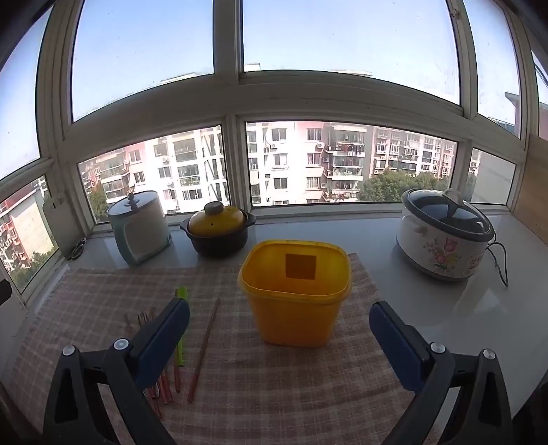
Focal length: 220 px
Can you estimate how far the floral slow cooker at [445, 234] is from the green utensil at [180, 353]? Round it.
55 cm.
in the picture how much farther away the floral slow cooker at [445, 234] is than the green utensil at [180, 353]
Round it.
5 cm.
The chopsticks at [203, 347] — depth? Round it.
31 cm.
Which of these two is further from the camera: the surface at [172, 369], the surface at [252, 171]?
The surface at [252, 171].
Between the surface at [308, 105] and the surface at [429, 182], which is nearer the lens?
The surface at [308, 105].
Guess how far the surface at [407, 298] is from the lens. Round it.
37 cm.
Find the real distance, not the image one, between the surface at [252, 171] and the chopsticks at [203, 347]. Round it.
52 cm.
